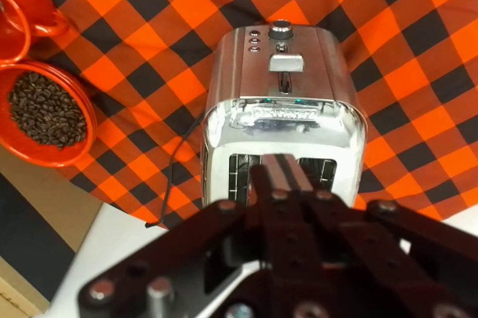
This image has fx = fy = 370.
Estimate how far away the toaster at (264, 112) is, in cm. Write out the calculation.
Actual size ≈ 14.5 cm
Edges: (205, 113), (361, 112)
Apparent size = sqrt((361 - 205)^2 + (113 - 112)^2) = 156 px
Distance = focal length * actual size / apparent size = 370 * 14.5 / 156 = 34.4 cm
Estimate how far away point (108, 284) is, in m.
0.09
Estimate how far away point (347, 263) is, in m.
0.10
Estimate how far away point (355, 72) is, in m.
0.49
